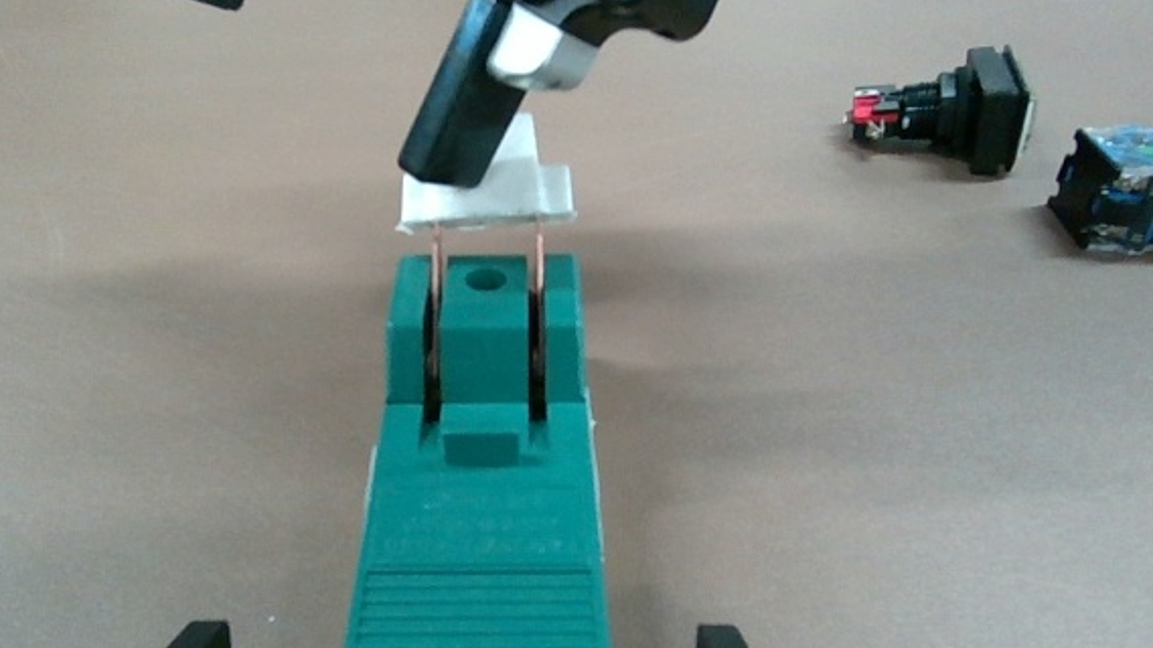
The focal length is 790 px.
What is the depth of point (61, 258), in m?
0.274
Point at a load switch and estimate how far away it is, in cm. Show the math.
Pixel: (475, 549)
Edges: (363, 530), (600, 530)
Size in pixels = 600 − 363 = 237 px
Actual size ≈ 4.2 cm
Depth = focal length × actual size ÷ size in pixels = 790 × 4.2 ÷ 237 = 14.0 cm
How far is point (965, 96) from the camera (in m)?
0.306
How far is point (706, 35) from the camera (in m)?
0.435
